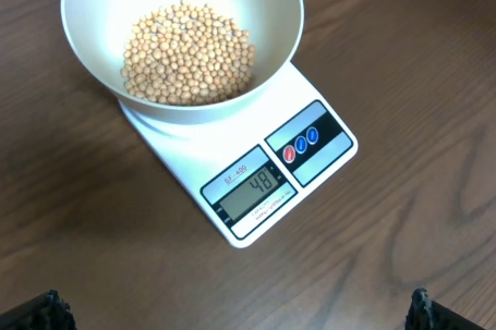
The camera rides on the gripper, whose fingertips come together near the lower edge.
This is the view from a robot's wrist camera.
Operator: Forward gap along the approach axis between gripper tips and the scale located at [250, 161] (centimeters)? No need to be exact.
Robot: 21
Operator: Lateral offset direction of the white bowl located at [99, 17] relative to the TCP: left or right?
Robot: left
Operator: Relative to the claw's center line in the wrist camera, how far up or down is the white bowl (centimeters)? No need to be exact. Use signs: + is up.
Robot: +7
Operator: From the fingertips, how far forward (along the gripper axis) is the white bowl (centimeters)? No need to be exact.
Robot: 23
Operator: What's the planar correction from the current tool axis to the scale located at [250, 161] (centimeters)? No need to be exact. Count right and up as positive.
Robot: +1, -4
